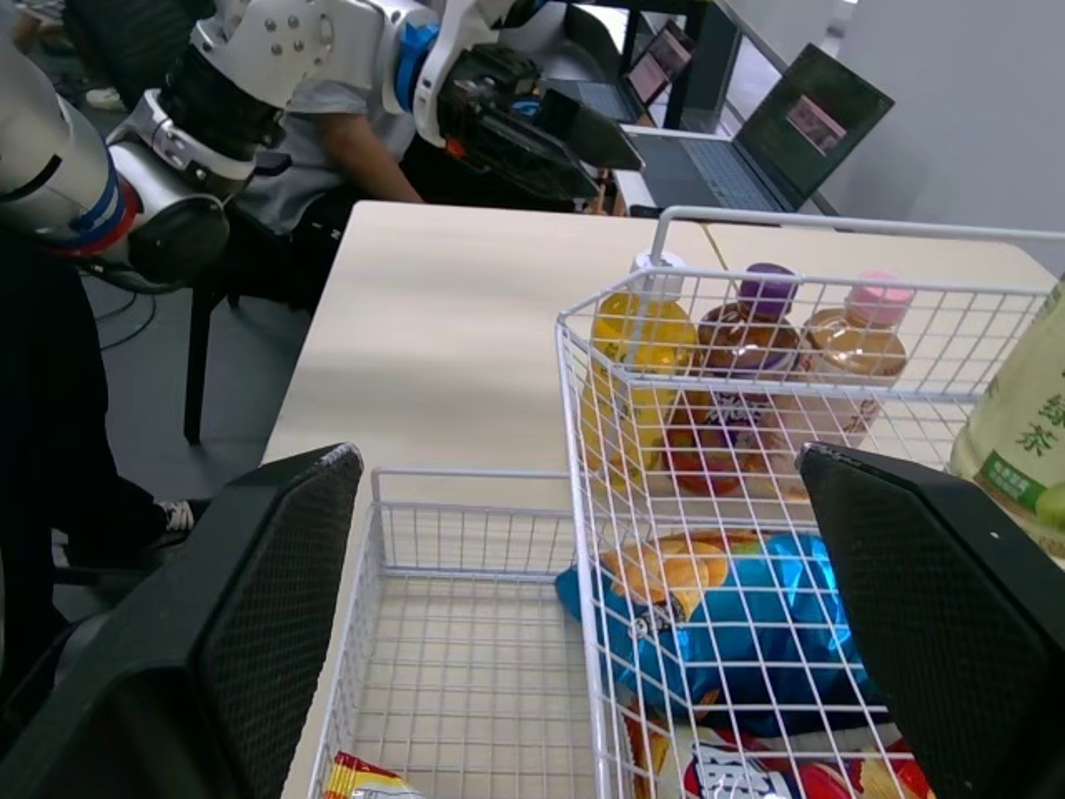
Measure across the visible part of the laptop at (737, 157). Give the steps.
True span ≈ 37.7 cm
Edges: (654, 198), (879, 90)
Span in pixels = √((879 - 654)² + (198 - 90)²) = 250 px
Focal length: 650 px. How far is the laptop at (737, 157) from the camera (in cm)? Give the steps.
Distance = focal length · true span / span in pixels = 650 · 37.7 / 250 = 98.0 cm
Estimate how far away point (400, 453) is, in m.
0.47
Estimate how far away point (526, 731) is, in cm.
34.0
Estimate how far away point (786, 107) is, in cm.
113.3
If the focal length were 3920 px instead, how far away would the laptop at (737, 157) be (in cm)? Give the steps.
Distance = focal length · true span / span in pixels = 3920 · 37.7 / 250 = 591.1 cm
